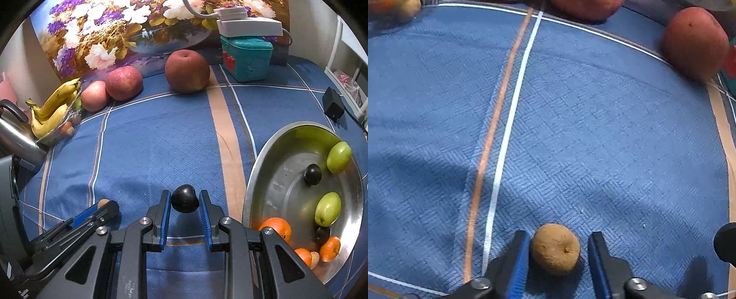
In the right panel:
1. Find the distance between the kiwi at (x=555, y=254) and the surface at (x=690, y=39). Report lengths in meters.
Close to 0.224 m.
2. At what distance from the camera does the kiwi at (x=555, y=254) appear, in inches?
About 4.2 in from the camera.
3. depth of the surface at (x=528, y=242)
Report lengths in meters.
0.114 m from the camera.
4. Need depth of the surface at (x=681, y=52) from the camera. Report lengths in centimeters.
Approximately 20.6 cm.
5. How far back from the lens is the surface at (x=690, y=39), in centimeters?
I'd estimate 19.2 cm.
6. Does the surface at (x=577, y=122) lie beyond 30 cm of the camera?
no
